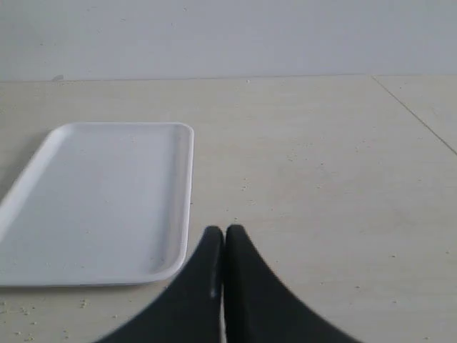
<question>Measure the sideways offset of the white tray @ [94, 214] from the jaws.</question>
<answer>left 136 mm</answer>
<question>From the camera, how far is the white tray @ [94, 214]?</question>
<answer>374 mm</answer>
